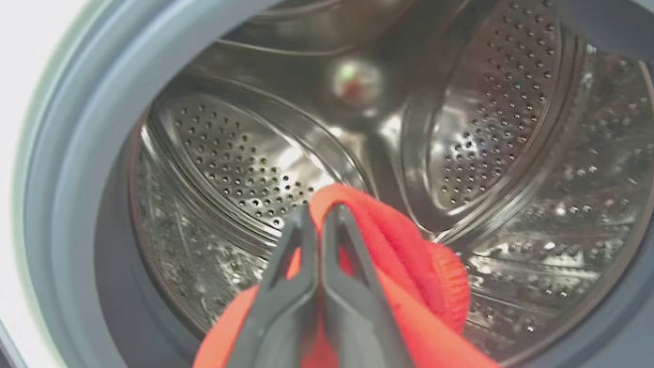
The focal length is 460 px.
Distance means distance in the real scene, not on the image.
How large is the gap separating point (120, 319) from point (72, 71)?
12.4cm

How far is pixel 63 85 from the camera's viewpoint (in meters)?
0.166

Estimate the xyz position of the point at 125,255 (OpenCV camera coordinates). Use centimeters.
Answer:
(-9.9, 3.6, 22.7)

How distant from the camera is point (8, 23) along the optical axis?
0.157 meters

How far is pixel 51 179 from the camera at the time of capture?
0.183 meters

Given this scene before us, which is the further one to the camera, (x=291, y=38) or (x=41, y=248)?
(x=291, y=38)

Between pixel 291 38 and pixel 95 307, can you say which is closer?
pixel 95 307

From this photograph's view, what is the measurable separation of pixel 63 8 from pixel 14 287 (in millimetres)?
133

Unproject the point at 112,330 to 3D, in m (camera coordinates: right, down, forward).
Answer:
(-0.104, 0.071, 0.222)

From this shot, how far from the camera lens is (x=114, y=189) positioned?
19.3cm

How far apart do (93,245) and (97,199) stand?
2.4 cm

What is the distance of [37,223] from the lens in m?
0.193

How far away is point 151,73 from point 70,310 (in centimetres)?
12.4

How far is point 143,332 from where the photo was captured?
0.245m

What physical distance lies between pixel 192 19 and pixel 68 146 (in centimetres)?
7.1

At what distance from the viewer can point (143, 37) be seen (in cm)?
15.6

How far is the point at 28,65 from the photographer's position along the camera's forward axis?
0.533 ft

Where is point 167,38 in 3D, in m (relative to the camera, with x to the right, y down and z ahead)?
(-0.054, -0.049, 0.156)

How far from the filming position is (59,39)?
0.158 m

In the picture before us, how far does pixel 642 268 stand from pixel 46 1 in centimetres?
32.6
